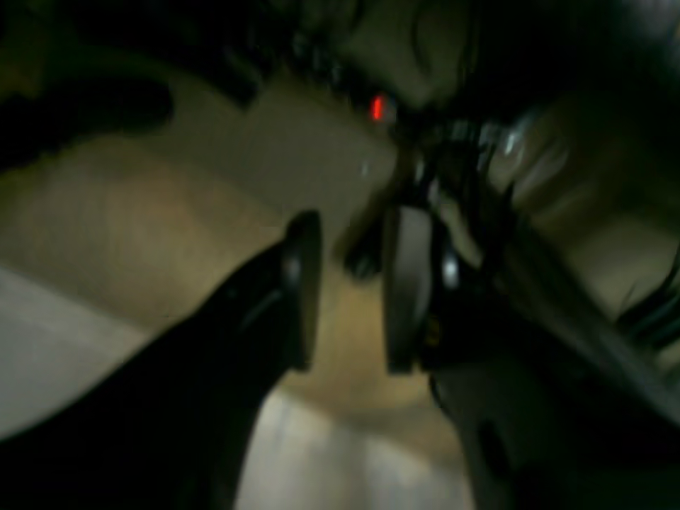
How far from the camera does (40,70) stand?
0.823 metres

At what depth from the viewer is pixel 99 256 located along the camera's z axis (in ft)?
3.466

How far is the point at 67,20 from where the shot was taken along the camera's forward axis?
2.528ft

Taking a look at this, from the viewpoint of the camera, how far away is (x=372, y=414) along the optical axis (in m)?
1.277

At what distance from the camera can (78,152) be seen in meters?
0.913

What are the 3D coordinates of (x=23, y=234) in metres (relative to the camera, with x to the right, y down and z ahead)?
(-0.827, -0.054, 1.036)

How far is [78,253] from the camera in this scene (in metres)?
1.057

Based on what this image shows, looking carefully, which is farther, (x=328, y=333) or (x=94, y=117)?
(x=328, y=333)

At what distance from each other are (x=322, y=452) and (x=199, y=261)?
28.71 inches

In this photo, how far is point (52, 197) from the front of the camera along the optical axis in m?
0.976

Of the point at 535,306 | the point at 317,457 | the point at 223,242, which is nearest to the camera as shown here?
the point at 535,306

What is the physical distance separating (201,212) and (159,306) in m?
0.348

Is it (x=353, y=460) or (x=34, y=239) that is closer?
(x=34, y=239)

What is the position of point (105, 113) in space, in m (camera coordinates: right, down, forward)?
(-0.479, -0.290, 0.811)

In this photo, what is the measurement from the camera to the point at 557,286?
0.376m

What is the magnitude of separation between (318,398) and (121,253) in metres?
0.731

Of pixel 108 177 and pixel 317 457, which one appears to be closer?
pixel 108 177

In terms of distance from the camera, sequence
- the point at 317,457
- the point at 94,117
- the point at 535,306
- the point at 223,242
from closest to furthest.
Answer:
1. the point at 535,306
2. the point at 94,117
3. the point at 223,242
4. the point at 317,457

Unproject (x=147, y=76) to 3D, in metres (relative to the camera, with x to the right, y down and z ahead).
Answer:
(-0.397, -0.371, 0.817)

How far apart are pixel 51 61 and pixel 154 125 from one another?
22.9cm

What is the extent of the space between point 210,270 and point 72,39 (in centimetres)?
57.7

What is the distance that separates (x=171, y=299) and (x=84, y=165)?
40.5 centimetres

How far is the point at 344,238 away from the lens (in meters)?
0.976
